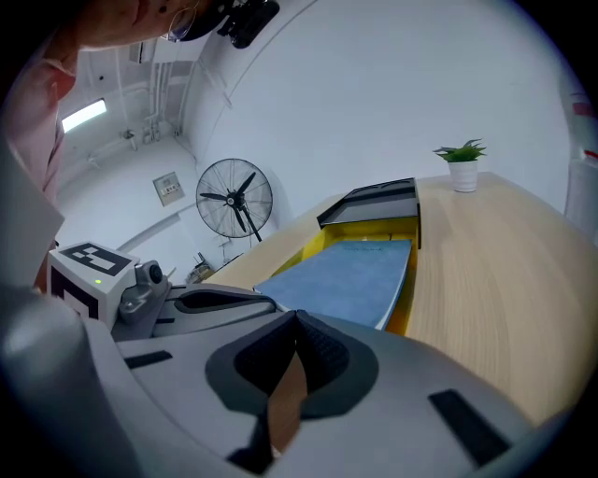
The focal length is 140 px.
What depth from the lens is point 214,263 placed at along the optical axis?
8.421 feet

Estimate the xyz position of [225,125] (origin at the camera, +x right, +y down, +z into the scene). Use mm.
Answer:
(-810, -1293, 1217)

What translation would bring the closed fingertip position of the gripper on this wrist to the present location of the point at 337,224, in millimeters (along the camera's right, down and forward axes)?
(88, -87, 176)

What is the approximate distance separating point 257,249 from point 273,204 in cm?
98.6

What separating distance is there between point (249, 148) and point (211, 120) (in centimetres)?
89.2

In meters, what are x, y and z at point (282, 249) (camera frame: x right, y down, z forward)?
(-0.048, 0.027, 0.435)

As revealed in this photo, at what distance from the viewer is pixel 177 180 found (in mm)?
2009

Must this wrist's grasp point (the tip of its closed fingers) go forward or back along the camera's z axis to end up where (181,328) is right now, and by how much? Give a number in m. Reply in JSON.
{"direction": "back", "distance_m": 0.035}

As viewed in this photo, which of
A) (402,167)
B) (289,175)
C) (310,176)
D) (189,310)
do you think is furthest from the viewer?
(289,175)

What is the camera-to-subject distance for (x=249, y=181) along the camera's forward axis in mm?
1156

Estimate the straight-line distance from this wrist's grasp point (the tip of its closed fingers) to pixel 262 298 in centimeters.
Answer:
3.3

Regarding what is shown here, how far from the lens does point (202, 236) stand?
7.845 ft

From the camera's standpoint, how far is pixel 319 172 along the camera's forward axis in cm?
93.6

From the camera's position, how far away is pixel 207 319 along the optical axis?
85 millimetres

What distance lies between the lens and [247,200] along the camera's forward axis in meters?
1.278

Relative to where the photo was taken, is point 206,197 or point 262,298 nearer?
point 262,298

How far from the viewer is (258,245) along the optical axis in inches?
22.72

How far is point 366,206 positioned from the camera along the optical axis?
313mm

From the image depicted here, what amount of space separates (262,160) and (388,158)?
3.435 ft

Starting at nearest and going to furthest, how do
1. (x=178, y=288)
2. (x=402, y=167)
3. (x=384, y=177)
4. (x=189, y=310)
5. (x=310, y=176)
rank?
(x=189, y=310), (x=178, y=288), (x=402, y=167), (x=384, y=177), (x=310, y=176)

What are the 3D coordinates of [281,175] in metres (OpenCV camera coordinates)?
(-0.143, -0.565, 1.157)

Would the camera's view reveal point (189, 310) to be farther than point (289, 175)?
No

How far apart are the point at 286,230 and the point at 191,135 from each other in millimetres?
2850

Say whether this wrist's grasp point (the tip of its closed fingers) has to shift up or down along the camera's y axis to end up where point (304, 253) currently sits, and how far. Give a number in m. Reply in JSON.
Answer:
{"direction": "up", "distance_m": 0.029}

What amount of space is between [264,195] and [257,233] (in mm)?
410

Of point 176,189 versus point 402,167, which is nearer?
point 402,167

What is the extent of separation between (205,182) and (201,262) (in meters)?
1.876
